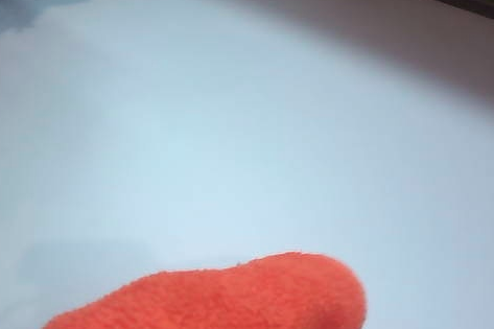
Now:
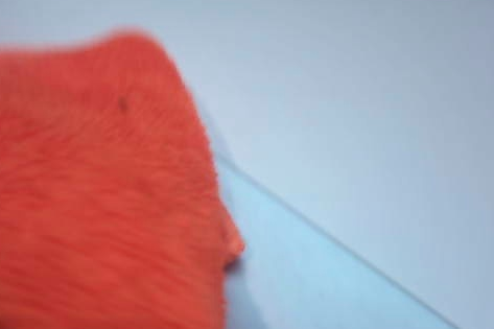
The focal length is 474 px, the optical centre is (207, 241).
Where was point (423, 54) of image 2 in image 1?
[443, 305]
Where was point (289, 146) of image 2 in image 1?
out of view
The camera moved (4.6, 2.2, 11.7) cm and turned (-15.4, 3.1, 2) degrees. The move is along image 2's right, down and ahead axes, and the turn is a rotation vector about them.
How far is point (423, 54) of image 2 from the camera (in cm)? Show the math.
In image 1: (443, 305)
Lens distortion: small
With the camera's turn undone = (443, 305) rotated by (15.4, -3.1, -2) degrees = (412, 169)
Parallax in y = 169 - 54 = 115 px
Pixels from centre = 169 - 241 = -72 px
Depth = (focal length * move down - pixels from centre * move ahead) / parallax = (474 * 2.2 - (-72) * 11.7) / 115 = (1042.8 - (-842.4)) / 115 = 1885.2 / 115 = 16.4 cm
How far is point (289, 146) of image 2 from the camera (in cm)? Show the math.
In image 1: out of view, so can't triangulate
Depth: about 15.6 cm
